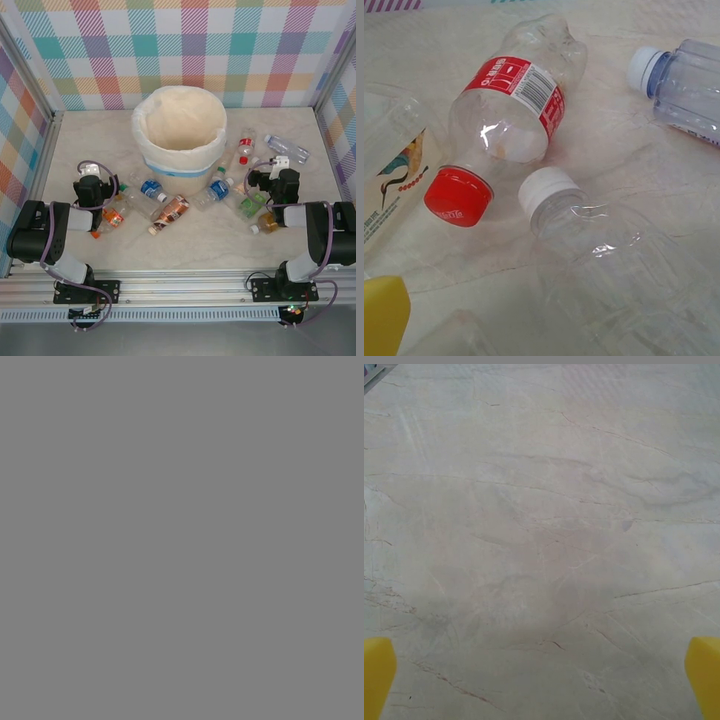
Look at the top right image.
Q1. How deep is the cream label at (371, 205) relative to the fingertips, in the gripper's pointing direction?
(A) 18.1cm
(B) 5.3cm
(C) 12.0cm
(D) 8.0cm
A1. (D) 8.0cm

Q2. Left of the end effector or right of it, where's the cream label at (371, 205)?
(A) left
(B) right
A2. (A) left

